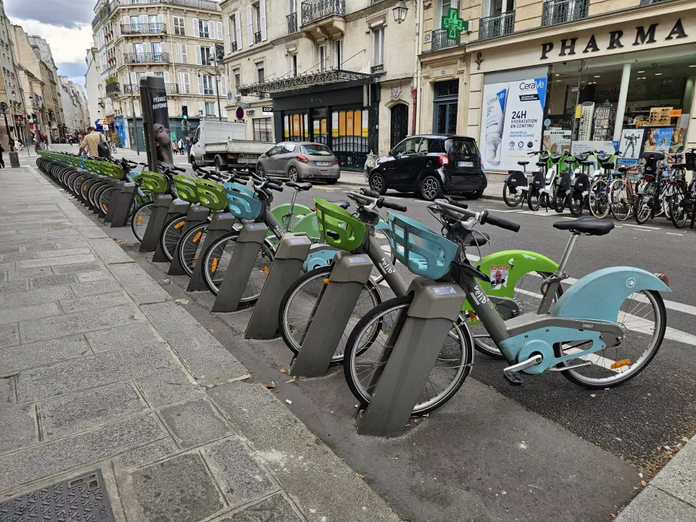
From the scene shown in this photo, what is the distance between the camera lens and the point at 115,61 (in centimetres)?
6009

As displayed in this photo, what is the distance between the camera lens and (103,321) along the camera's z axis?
12.6 ft

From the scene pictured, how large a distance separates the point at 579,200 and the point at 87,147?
1333 centimetres

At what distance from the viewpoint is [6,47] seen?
59094mm

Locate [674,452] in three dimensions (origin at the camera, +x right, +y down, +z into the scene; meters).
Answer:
(1.65, 0.97, 2.45)

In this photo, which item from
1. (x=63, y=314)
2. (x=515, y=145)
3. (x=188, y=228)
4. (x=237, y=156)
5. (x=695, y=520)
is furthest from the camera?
(x=237, y=156)

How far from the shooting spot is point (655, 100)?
1392cm

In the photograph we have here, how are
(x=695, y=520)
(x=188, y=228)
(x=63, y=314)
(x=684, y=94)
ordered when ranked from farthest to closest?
(x=684, y=94), (x=188, y=228), (x=63, y=314), (x=695, y=520)

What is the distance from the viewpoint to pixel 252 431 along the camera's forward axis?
246 cm

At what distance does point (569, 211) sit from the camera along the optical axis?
36.1 feet

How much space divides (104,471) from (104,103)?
82360 millimetres

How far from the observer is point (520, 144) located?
55.0ft

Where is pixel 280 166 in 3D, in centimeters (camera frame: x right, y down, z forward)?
(-248, -347, 1772)

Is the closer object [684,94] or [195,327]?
[195,327]

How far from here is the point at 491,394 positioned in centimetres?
299

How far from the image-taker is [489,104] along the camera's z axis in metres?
17.4

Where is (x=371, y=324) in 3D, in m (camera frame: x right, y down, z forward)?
(0.13, 0.34, 2.59)

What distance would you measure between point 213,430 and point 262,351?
112cm

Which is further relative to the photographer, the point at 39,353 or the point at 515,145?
the point at 515,145

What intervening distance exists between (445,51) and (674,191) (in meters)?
12.1

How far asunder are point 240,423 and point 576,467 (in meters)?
1.68

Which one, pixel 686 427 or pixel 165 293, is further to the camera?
pixel 165 293

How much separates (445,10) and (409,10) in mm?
1734
